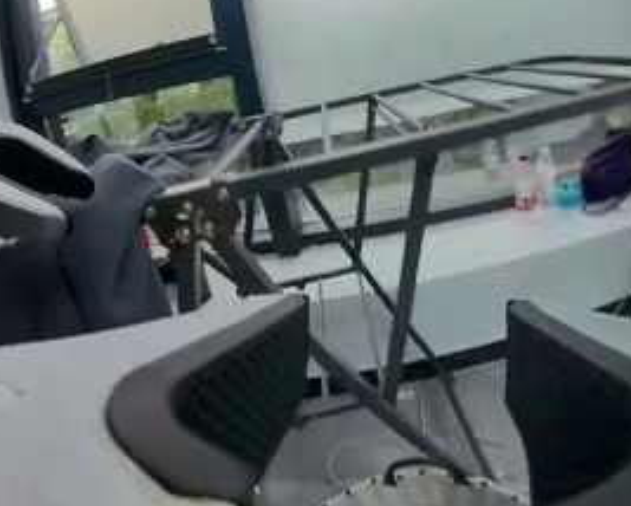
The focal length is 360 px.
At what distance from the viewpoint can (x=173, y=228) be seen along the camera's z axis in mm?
342

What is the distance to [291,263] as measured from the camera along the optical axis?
1.216 meters

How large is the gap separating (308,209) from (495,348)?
76.4 cm

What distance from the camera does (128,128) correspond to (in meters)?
1.256

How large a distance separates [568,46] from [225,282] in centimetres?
136.9

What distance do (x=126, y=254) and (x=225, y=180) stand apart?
12.4 cm

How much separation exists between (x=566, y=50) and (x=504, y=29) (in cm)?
24.9

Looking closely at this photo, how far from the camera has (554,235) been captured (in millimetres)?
925

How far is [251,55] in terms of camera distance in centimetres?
92.2

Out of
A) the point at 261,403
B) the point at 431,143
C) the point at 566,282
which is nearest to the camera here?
the point at 261,403

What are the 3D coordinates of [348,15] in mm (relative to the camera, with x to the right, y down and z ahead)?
(70, -698, 908)

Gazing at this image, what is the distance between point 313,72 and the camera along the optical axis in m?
1.018

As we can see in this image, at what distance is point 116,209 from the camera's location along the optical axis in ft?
1.085

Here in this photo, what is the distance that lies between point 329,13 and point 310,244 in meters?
0.764

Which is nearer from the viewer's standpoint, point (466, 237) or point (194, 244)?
point (194, 244)

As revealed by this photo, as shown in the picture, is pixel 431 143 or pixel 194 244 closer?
pixel 431 143

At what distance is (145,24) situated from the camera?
117.5cm

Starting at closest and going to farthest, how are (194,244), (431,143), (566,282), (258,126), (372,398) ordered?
(431,143) → (194,244) → (372,398) → (258,126) → (566,282)

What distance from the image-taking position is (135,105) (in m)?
1.201

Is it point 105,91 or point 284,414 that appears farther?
point 105,91

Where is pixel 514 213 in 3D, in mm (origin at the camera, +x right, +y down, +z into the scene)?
(655, -100, 1080)

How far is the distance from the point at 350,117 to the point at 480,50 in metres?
0.481

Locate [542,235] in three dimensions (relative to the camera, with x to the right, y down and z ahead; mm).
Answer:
(665, -17, 942)
